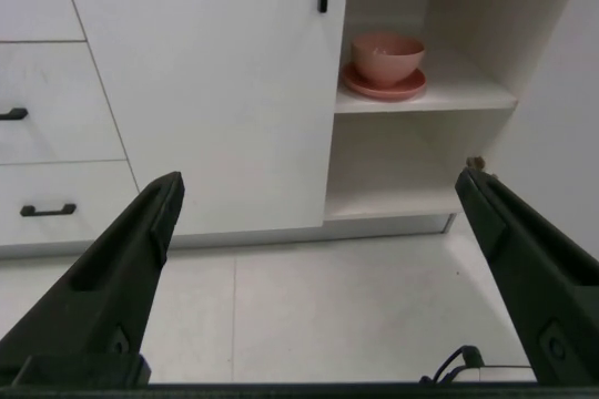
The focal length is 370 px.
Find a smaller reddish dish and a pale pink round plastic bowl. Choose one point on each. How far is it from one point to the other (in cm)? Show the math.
Smaller reddish dish: pixel (410, 87), depth ≈ 70.0 cm
Pale pink round plastic bowl: pixel (391, 57), depth ≈ 66.0 cm
Gap in the image plane ≈ 6.4 cm
Depth gap = 70.0 - 66.0 = 4.0 cm
Total distance = √(gap in the image plane² + depth gap²) = √(6.4² + 4.0²) = 7.5 cm
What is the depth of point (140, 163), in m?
0.674
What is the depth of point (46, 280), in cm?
82.5
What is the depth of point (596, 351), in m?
0.070
